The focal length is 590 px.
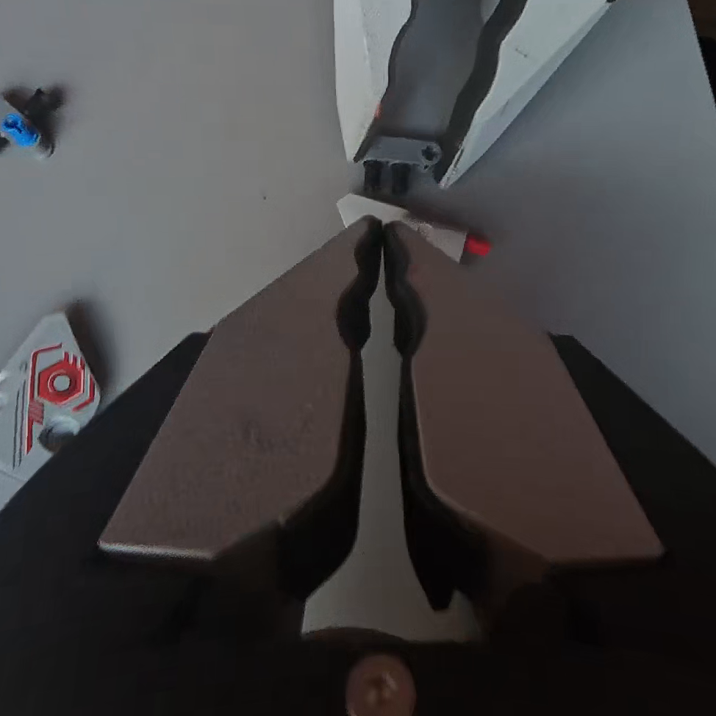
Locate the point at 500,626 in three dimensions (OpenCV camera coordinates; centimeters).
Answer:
(1.4, 2.6, 6.1)

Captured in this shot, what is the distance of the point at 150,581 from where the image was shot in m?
0.07

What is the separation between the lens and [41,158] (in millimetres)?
170

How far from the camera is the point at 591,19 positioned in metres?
0.14

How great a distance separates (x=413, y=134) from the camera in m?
0.18

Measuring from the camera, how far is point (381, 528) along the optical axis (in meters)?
0.16

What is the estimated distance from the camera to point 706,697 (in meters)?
0.06

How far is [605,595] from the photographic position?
2.51 inches

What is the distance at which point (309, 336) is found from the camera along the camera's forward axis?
9.7 centimetres

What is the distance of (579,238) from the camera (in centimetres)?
17.5
